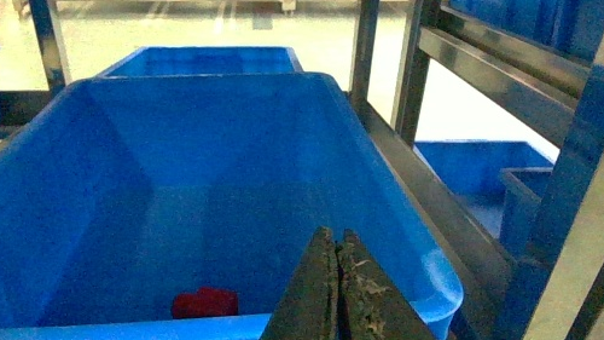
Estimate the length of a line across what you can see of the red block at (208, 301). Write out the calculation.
True size ≈ 5.9 cm
Edges: (173, 304), (237, 300)
Size in pixels = √((237 − 173)² + (304 − 300)²) = 64 px
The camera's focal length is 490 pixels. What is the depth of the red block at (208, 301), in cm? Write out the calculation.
Depth = focal length × true size / size in pixels = 490 × 5.9 / 64 = 45.2 cm
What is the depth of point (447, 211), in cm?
60.0
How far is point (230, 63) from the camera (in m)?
1.084
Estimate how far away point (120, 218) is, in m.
0.612
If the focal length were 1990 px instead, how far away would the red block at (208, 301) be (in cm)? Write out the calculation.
Depth = focal length × true size / size in pixels = 1990 × 5.9 / 64 = 183.5 cm
